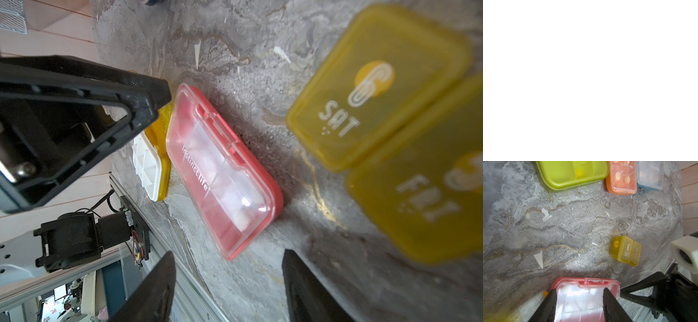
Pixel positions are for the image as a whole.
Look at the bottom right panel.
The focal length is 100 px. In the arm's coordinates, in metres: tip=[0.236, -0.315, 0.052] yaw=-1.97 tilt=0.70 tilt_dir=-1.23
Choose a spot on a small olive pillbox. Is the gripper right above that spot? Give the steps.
Small olive pillbox: pixel (625, 250)
Spot straight below the gripper: (568, 281)
Error right in the picture ~ 0.095 m
Error up in the picture ~ 0.029 m
Picture right, in the arm's axes = (cos(yaw), sin(yaw)) = (cos(-1.97), sin(-1.97)) = (-0.389, -0.921)
Picture up, in the arm's axes = (-sin(yaw), cos(yaw)) = (0.921, -0.389)
Move = error right * picture right + error up * picture up = 0.095 * (-0.389, -0.921) + 0.029 * (0.921, -0.389) = (-0.010, -0.099) m
Goal = tip + move = (0.236, -0.315) + (-0.010, -0.099) = (0.226, -0.414) m
Length of the move = sqrt((-0.010)**2 + (-0.099)**2) = 0.100 m
Lined up (within 0.02 m)? 0.100 >= 0.02, so no
